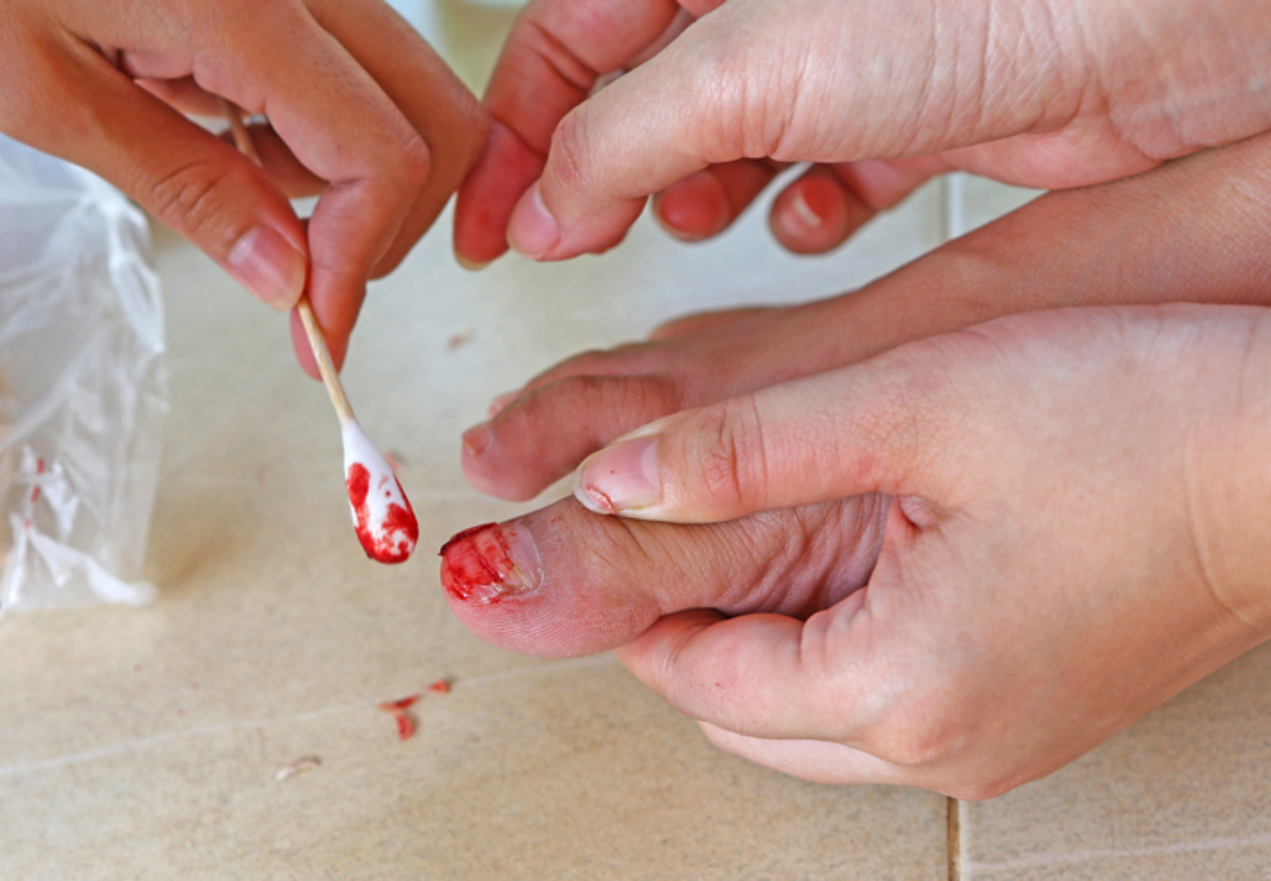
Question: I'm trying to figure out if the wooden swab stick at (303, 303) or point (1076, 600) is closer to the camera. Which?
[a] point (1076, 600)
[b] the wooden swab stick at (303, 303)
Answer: [a]

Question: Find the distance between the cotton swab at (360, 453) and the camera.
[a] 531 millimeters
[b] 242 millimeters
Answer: [b]

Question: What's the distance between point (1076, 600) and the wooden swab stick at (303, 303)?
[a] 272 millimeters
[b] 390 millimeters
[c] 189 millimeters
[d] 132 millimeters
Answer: [d]

